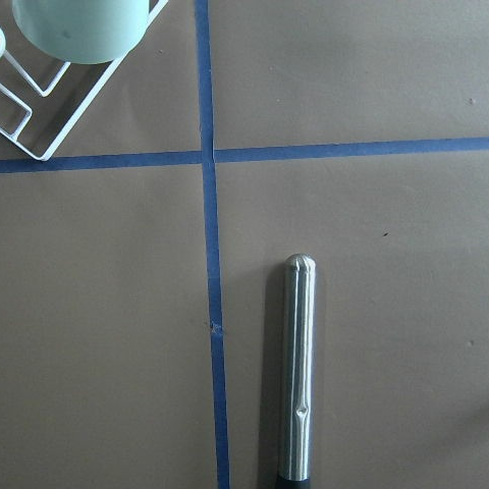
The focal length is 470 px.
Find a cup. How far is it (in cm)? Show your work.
Location: (76, 31)
Endpoints: (22, 32), (144, 32)
Size in the image = 144 − 22 = 122 px
Actual size ≈ 6.4 cm
Distance = focal length × actual size ÷ size in the image = 470 × 6.4 ÷ 122 = 24.7 cm
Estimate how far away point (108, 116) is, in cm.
35.1
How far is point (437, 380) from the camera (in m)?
0.382
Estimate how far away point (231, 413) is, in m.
0.376
